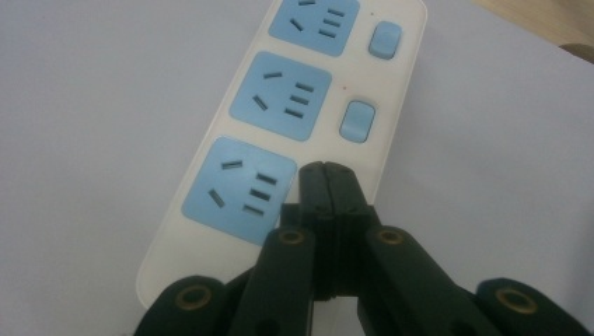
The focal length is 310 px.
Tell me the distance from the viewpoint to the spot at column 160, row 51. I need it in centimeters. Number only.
16.5
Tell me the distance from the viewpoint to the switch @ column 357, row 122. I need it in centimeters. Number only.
12.4
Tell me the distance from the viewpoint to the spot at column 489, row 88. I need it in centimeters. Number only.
16.5
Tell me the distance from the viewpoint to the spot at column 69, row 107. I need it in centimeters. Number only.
15.4
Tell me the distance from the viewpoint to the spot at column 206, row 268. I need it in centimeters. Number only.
10.5
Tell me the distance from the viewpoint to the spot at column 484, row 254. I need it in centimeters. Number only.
13.9
